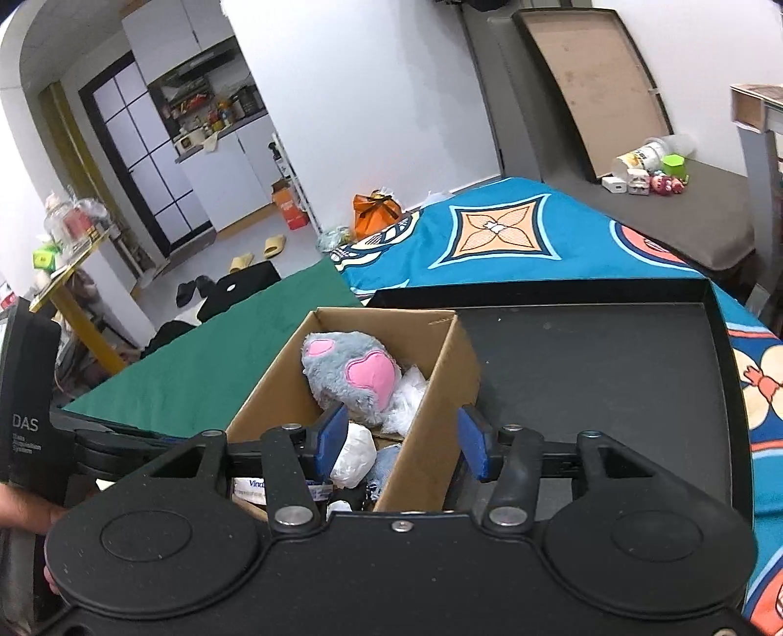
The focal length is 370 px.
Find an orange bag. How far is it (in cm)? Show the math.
Pixel: (376, 211)
Endpoints: (354, 218), (400, 207)
Size in the image = sqrt((400 - 354)^2 + (218 - 207)^2) = 47 px
True size: about 19.7 cm
Distance = focal length * true size / size in the image = 370 * 19.7 / 47 = 155.1 cm
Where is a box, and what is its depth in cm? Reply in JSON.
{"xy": [430, 341], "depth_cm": 31.7}
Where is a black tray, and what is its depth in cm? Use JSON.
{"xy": [629, 358], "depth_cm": 30.3}
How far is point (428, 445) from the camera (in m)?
0.235
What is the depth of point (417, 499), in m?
0.221
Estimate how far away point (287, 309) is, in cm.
59.0
